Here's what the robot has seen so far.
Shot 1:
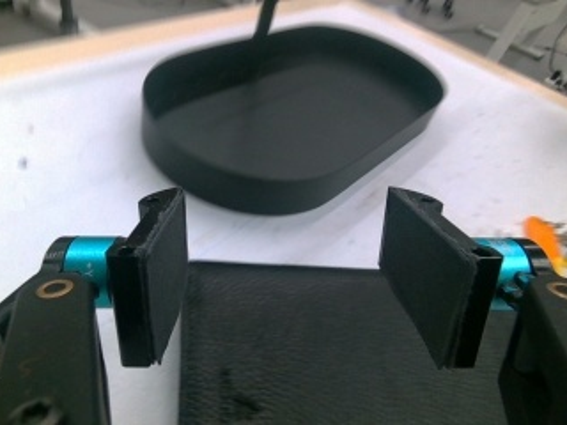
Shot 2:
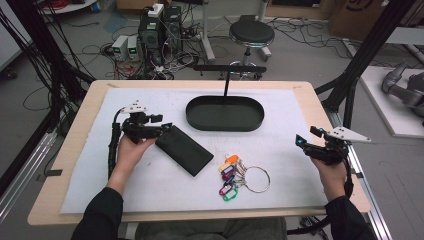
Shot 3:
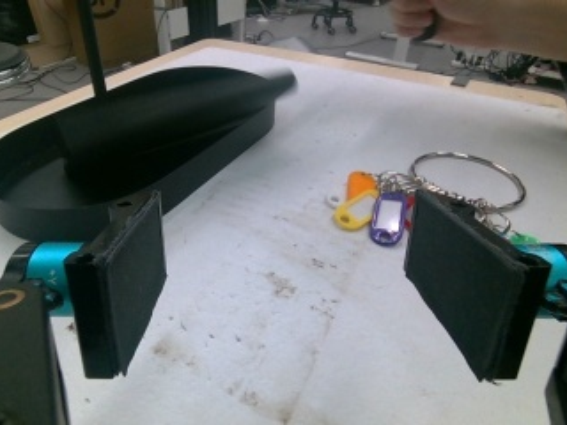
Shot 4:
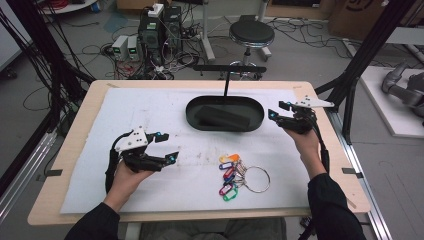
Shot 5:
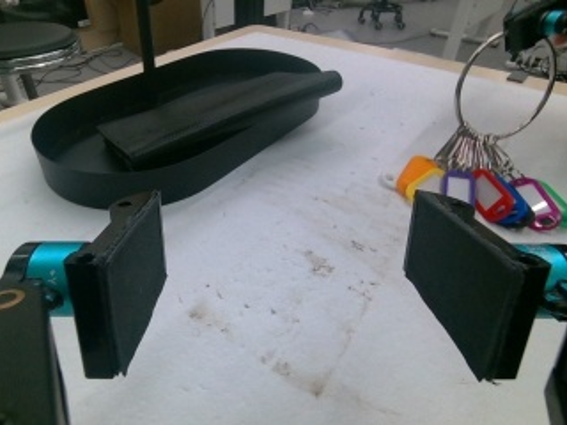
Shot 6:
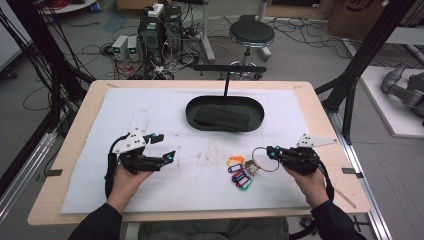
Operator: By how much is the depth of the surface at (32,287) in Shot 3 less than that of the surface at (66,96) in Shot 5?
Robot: 36.5 cm.
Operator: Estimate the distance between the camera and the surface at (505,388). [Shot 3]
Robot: Roughly 18.9 cm.
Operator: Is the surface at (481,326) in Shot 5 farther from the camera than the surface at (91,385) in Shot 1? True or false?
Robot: True.
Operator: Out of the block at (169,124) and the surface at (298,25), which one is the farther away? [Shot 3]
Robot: The surface at (298,25).
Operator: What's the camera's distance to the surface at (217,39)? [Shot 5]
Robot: Roughly 60.5 cm.
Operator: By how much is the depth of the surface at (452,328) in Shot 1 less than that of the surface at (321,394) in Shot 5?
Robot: 8.8 cm.
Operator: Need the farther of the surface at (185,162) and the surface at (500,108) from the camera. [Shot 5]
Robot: The surface at (500,108).
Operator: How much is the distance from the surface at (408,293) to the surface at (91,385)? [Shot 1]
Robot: Roughly 7.5 cm.
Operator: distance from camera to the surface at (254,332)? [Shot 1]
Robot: Roughly 16.1 cm.
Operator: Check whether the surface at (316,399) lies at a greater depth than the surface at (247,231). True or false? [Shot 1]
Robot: False.
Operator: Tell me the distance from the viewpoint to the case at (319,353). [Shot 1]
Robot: Roughly 16.3 cm.
